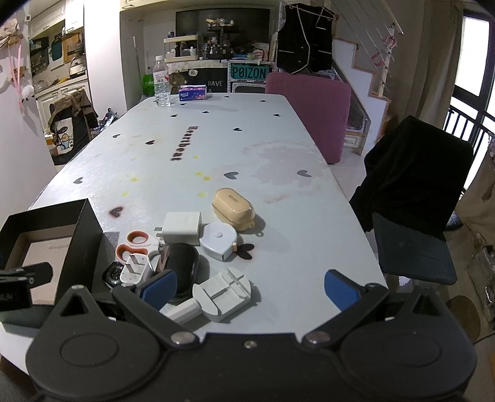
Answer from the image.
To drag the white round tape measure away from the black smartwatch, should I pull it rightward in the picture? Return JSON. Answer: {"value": "yes"}
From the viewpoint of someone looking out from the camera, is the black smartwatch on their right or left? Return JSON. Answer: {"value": "left"}
